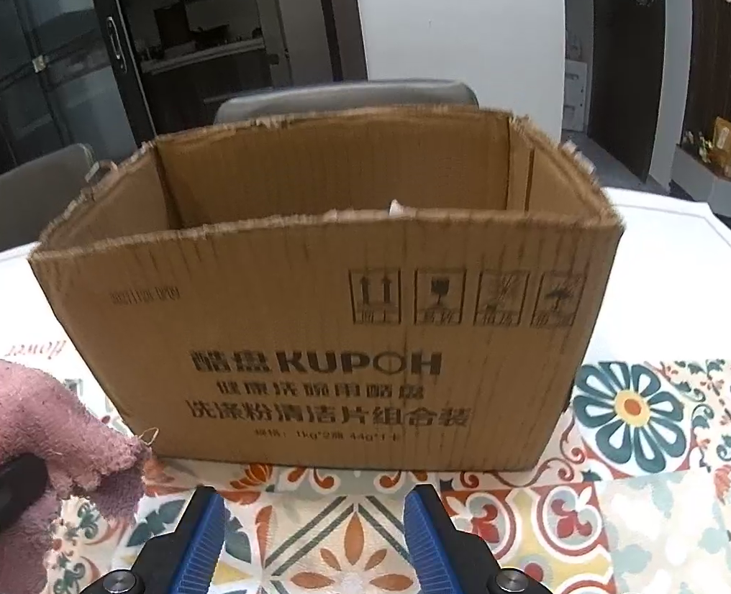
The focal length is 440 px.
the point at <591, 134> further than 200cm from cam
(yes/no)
yes
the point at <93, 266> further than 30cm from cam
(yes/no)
no
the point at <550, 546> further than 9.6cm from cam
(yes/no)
yes
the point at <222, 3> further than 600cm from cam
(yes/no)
no
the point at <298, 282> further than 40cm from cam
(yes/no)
no
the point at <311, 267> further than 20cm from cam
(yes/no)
no
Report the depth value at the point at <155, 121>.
135cm
